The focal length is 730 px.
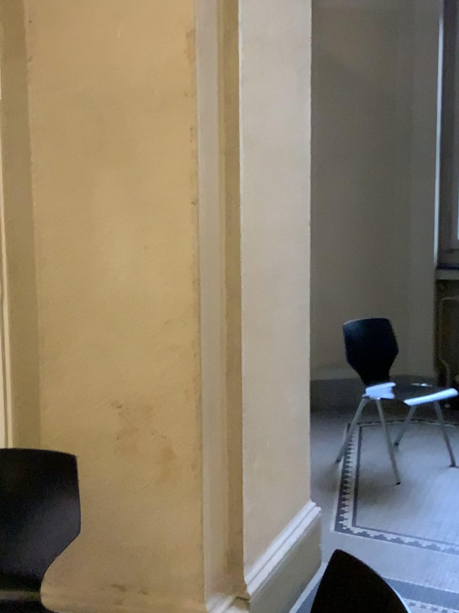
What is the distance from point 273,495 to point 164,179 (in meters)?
1.29

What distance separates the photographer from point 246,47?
2.32 metres

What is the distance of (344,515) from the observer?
11.7 ft

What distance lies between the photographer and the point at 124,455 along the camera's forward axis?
2338 millimetres

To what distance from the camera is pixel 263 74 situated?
96.8 inches

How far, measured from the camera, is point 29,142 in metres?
2.27

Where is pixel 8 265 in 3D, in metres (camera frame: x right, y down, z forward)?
(-0.75, -0.14, 2.46)

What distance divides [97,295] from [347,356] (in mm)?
2469

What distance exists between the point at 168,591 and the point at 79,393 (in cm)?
68

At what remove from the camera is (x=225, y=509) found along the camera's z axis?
2444 mm

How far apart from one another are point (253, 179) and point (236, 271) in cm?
32

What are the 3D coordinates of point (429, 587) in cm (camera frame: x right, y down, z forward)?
(79, 111, 293)

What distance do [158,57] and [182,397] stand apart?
103 cm

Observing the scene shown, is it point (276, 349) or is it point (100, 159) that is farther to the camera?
point (276, 349)

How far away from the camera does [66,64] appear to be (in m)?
2.19

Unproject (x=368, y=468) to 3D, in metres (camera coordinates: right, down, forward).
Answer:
(0.78, 0.91, 4.14)

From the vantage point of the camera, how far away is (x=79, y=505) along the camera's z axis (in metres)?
2.39

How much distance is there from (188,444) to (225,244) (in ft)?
2.10

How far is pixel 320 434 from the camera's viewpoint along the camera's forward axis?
477 centimetres
